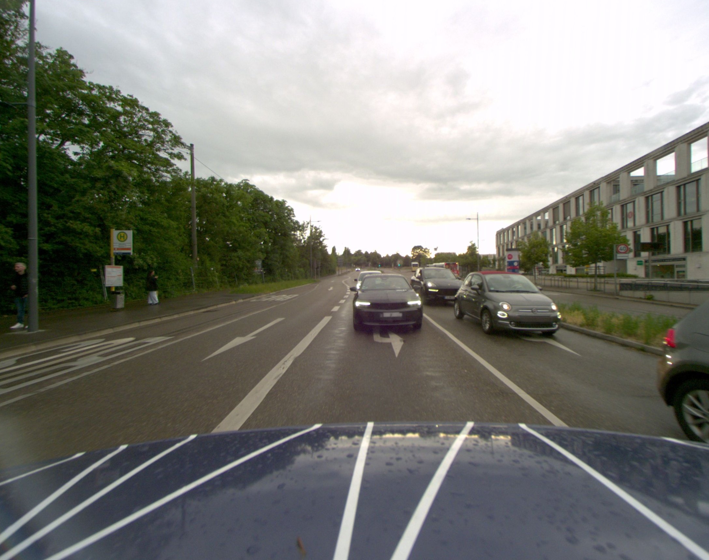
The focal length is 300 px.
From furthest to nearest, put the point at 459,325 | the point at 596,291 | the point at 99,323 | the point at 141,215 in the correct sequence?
the point at 596,291, the point at 141,215, the point at 99,323, the point at 459,325

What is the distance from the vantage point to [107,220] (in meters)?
13.8

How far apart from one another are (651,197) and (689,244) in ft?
24.8

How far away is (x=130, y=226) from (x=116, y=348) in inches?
367

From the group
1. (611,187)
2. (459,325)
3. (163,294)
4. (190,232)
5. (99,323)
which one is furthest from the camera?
(611,187)

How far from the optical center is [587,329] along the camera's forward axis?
23.5 feet

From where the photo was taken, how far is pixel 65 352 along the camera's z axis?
7418mm

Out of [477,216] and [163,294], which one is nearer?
[163,294]

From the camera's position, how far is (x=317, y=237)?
208 ft

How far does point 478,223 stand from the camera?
43.4 metres

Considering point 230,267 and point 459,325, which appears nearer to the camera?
point 459,325

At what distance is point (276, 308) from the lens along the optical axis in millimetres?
14935

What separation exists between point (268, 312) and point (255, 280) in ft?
68.7

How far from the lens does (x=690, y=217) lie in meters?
28.0

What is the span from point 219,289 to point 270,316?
15600mm

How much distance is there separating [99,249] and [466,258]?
158ft

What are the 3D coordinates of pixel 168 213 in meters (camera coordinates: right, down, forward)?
(-13.15, -4.74, 21.74)

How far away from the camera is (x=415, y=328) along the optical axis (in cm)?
762

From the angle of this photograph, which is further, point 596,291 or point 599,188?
point 599,188

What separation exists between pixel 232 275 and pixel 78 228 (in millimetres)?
16303

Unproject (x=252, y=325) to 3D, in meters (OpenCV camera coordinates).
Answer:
(-3.31, 1.50, 9.99)

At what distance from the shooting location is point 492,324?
6482 millimetres

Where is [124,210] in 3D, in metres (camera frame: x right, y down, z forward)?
(-11.11, -3.38, 15.01)
